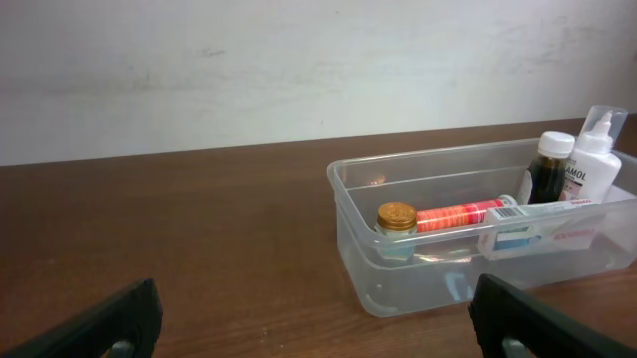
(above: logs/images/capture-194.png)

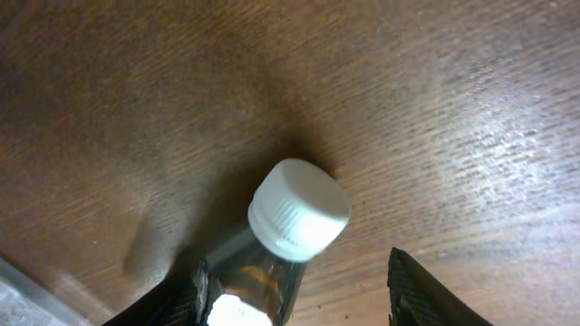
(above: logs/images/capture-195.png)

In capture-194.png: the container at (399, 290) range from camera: 10.2 inches
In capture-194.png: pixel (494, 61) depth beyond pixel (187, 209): 7.5 inches
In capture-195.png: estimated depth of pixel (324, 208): 3.7 inches
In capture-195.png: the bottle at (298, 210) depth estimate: 3.6 inches
